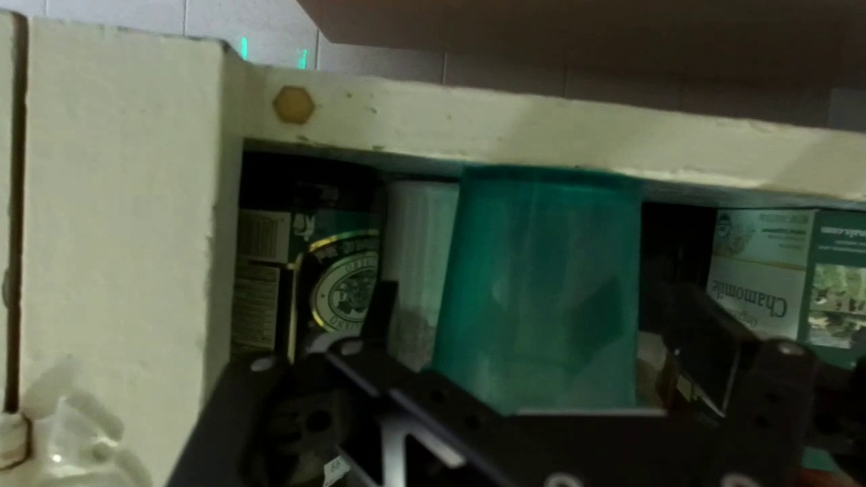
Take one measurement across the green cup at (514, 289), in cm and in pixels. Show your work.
True span ≈ 6.8 cm
Edge pixels: (443, 288), (638, 292)
Span in pixels = √((638 - 443)² + (292 - 288)²) = 195 px
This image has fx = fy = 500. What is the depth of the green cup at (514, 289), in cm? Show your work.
Distance = focal length · true span / span in pixels = 500 · 6.8 / 195 = 17.4 cm
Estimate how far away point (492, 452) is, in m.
0.075
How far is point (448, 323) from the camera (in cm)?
18.1
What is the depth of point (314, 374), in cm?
11.3
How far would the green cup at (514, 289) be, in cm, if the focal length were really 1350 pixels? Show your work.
Distance = focal length · true span / span in pixels = 1350 · 6.8 / 195 = 47.1 cm
